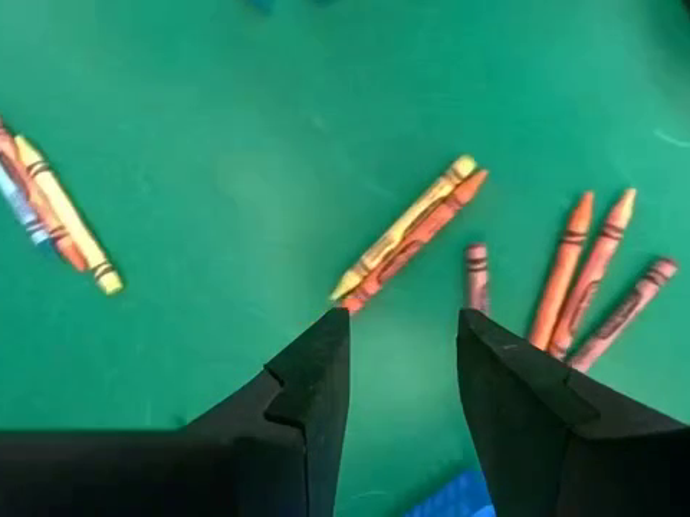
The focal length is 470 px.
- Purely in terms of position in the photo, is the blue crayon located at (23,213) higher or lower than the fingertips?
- Higher
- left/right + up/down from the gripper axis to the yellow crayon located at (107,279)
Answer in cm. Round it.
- Left by 14 centimeters, then down by 4 centimeters
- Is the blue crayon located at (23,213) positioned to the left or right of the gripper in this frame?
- Left
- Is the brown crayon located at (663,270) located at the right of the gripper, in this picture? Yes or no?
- Yes
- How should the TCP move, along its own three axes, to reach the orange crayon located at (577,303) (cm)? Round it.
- Right by 9 centimeters, then down by 4 centimeters, then forward by 10 centimeters
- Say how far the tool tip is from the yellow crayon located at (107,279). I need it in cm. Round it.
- 19 centimeters
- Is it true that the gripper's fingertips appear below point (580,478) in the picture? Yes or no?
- No
